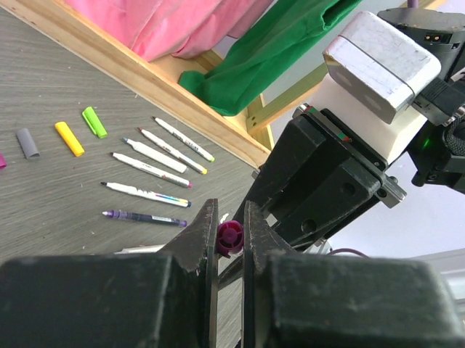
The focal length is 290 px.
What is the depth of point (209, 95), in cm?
54.5
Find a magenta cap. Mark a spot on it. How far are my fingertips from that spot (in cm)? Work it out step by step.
Where the fingertips would meet: pixel (228, 207), depth ~ 14.9 cm
Magenta cap: pixel (231, 236), depth ~ 11.9 cm
Ahead = object depth - fingertip depth = 11.9 - 14.9 = -3.0 cm
Right of the fingertips ~ 0.2 cm
Down from the fingertips ~ 0.9 cm
Total distance = sqrt(ahead**2 + right**2 + down**2) = sqrt((-3.0)**2 + 0.2**2 + 0.9**2) = 3.1 cm
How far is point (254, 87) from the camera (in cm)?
49.4
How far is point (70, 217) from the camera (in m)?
0.29
